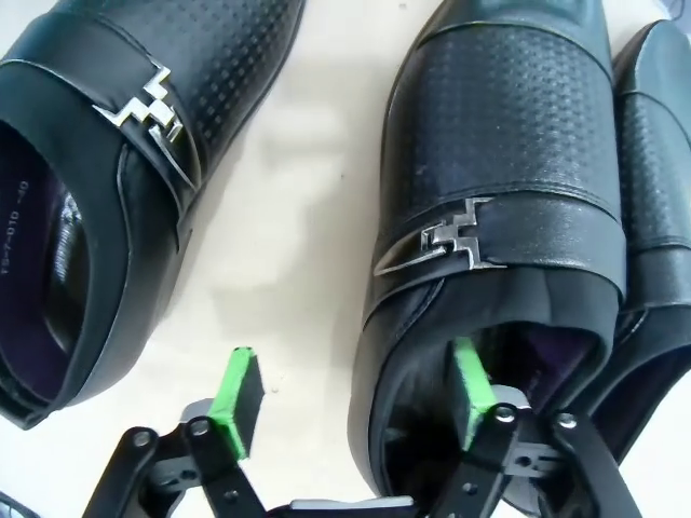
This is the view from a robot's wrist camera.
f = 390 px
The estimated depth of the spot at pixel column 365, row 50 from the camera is 15.6 cm.
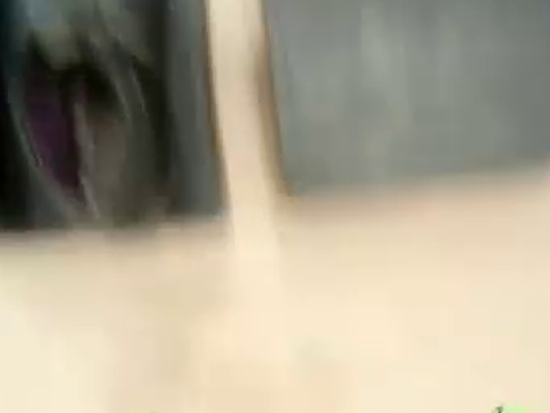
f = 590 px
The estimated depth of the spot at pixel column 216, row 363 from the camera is 42.0 cm.
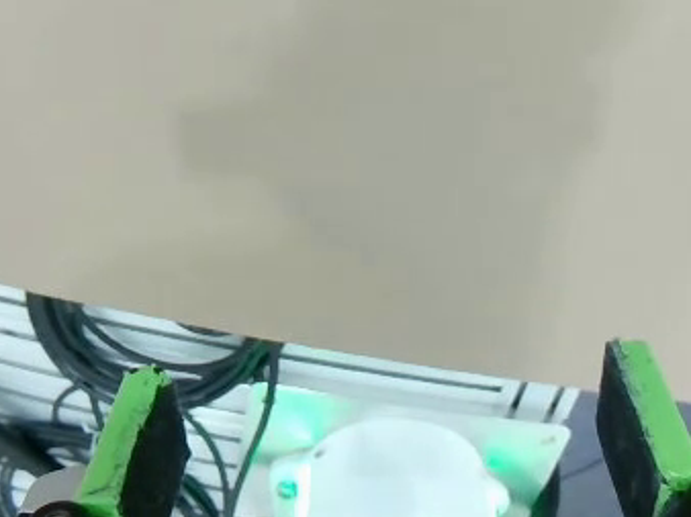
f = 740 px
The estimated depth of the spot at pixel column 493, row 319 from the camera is 32.0 cm.
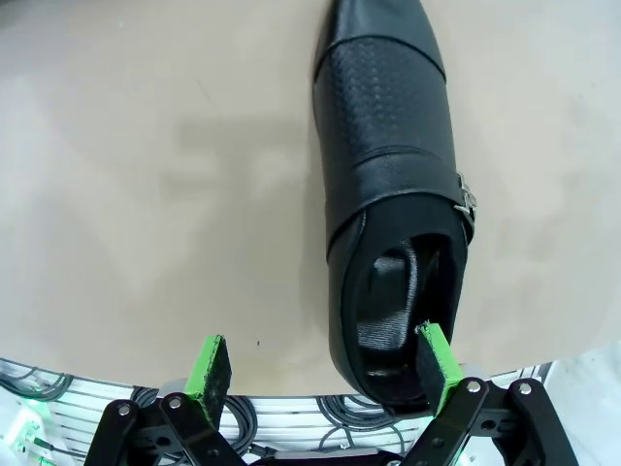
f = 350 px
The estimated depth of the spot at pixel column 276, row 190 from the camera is 22.4 cm.
